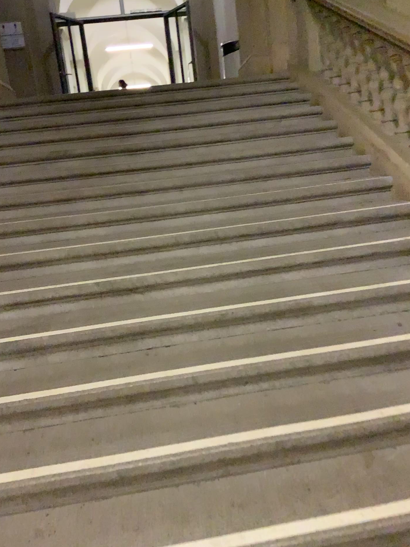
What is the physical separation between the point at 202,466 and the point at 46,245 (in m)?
1.76

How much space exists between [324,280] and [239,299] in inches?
19.1

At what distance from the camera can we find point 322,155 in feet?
11.8

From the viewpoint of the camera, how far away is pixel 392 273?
2532 mm

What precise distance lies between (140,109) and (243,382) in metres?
3.47

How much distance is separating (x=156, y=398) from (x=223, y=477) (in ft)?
1.45

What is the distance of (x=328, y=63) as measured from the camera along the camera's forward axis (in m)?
4.45

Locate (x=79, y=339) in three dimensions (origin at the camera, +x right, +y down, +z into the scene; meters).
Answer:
(-0.62, 0.32, 2.30)

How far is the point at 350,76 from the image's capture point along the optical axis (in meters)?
3.97

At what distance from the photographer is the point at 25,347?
2.26 meters

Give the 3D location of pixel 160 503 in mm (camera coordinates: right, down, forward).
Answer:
(-161, 830, 1693)

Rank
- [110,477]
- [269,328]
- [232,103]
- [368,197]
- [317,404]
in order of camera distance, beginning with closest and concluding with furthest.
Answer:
[110,477], [317,404], [269,328], [368,197], [232,103]

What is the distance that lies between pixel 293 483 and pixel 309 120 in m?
3.26

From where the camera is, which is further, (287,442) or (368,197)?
(368,197)

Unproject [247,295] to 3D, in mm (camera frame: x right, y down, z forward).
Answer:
(231, 118, 2501)

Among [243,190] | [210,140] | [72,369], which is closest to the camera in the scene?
[72,369]

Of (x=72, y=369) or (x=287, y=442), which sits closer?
(x=287, y=442)

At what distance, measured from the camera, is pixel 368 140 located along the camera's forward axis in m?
3.56

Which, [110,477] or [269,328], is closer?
[110,477]

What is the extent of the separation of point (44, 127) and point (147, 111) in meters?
1.00

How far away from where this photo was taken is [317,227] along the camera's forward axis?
296 cm

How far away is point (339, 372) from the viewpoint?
211 cm

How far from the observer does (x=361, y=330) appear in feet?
7.43
